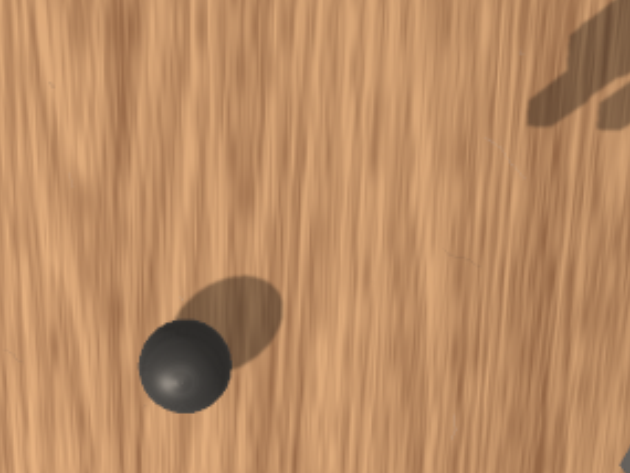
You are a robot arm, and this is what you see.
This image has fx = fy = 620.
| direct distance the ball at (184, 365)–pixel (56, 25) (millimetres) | 152 |
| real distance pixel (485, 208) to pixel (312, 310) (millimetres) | 86 |
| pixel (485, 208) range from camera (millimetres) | 284 |
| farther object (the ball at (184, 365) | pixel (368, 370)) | pixel (368, 370) |
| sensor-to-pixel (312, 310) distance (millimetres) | 281 |
